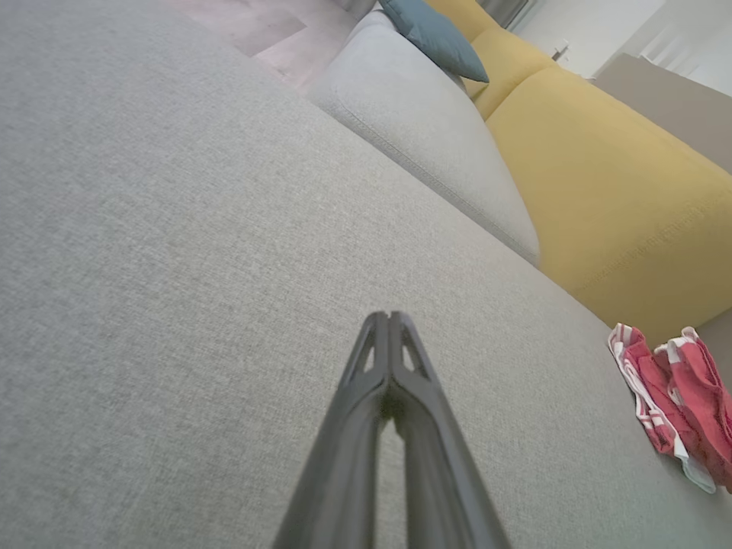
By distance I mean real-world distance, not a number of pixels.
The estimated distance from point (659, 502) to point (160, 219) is 18 inches.
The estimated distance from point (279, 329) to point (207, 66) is 10 inches.
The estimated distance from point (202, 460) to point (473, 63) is 74 inches.
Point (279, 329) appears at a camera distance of 8 inches.
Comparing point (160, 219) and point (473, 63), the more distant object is point (473, 63).
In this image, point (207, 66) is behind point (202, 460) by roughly 7 inches.
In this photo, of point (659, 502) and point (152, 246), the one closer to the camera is point (152, 246).
